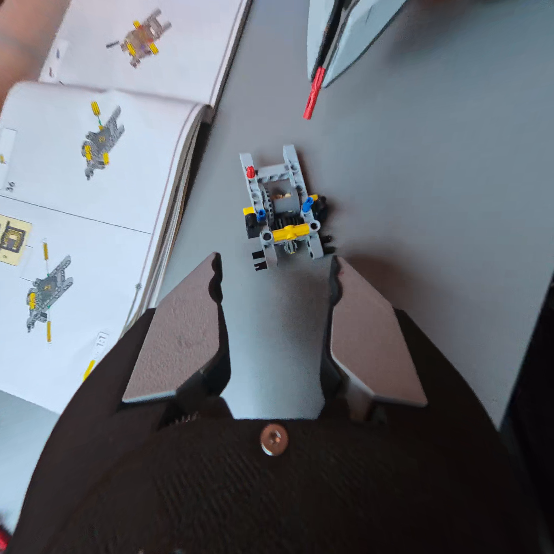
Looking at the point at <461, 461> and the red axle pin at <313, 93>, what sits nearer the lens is the point at <461, 461>.
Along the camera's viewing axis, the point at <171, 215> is 0.183 metres out.
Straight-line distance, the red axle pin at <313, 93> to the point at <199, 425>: 0.163 metres.
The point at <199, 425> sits 0.052 metres from the camera.
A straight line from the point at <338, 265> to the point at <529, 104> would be 0.192 metres long.
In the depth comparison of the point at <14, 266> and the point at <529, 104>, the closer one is the point at <529, 104>.
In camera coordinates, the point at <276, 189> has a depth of 0.181 metres.
